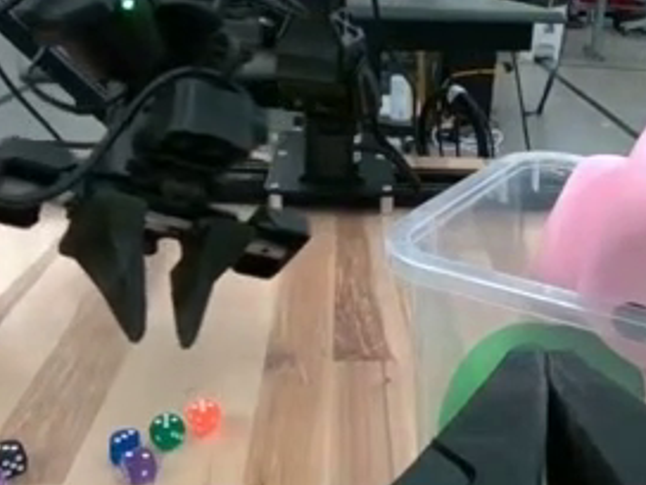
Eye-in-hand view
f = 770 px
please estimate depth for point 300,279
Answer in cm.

62.6 centimeters

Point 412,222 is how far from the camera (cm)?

33.5 centimeters

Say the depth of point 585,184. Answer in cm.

32.0 centimeters

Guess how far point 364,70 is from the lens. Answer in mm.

724 millimeters

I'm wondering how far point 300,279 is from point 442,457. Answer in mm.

555 millimeters

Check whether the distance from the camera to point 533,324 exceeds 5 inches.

yes

